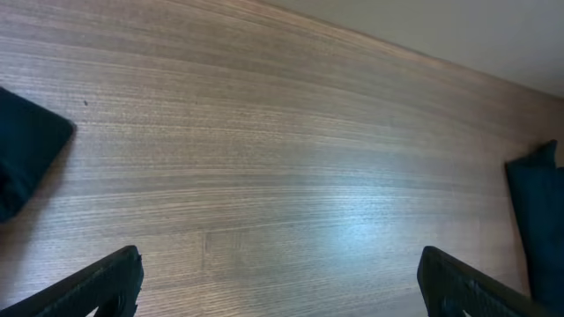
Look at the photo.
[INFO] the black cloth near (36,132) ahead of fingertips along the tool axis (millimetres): 147
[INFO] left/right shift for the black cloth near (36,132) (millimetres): 202 to the left
